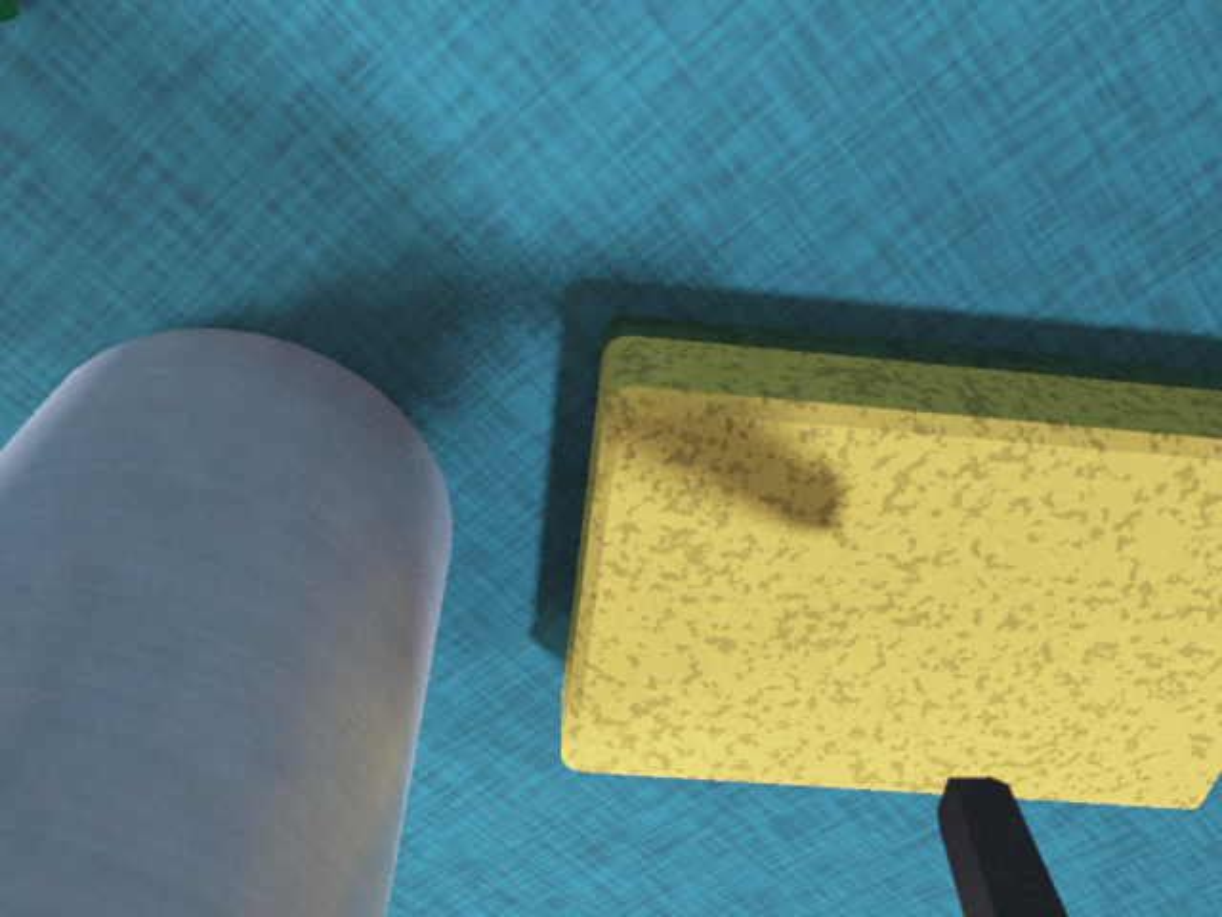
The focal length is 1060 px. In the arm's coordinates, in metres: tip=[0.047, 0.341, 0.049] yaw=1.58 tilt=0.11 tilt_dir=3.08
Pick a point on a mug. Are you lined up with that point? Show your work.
Mug: at (212, 635)
Going straight down, the gripper lands at: (592, 562)
Offset right in the picture ≈ -0.038 m
Offset up in the picture ≈ 0.019 m (measured parallel to the ground, though from here the point appears below the landing spot)
Picture right, in the arm's axes = (cos(yaw), sin(yaw)) = (cos(1.58), sin(1.58)) = (-0.009, 1.000)
Picture up, in the arm's axes = (-sin(yaw), cos(yaw)) = (-1.000, -0.009)
Move = offset right · picture right + offset up · picture up = -0.038 · (-0.009, 1.000) + 0.019 · (-1.000, -0.009) = (-0.019, -0.038) m
New position = tip + move = (0.047, 0.341) + (-0.019, -0.038) = (0.028, 0.303) m
Distance to move = √((-0.019)² + (-0.038)²) = 0.042 m
Lined up (within 0.02 m)? 0.042 ≥ 0.02, so no
